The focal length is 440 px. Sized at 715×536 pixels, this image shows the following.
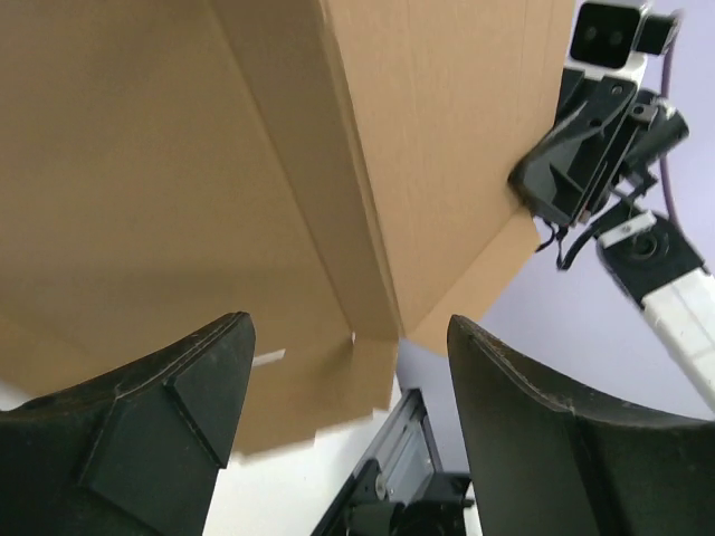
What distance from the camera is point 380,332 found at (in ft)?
0.77

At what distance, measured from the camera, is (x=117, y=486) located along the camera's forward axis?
2.83 inches

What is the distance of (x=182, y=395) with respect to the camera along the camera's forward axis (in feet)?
0.32

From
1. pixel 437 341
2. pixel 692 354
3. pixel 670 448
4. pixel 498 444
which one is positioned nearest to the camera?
pixel 670 448

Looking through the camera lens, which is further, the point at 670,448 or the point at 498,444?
the point at 498,444

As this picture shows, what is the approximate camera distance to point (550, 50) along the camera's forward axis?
216mm

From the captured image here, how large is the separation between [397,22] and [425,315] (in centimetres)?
15.1

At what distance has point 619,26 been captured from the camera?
29.2cm

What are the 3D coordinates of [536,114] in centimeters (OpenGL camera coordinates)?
(9.6, 8.6, -23.8)

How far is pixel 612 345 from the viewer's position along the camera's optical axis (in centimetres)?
63.3

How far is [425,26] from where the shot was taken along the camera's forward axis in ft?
0.45

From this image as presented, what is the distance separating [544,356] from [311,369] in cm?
53.4

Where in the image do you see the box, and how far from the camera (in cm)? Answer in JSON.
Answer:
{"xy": [201, 169], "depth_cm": 15.6}

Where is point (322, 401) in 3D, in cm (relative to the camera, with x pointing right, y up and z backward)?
(-2.1, -6.9, -23.5)

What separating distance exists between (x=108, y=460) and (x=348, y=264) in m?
0.13

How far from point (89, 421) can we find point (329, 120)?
10.4cm

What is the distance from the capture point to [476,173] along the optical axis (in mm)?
210

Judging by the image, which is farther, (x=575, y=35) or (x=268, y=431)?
(x=575, y=35)
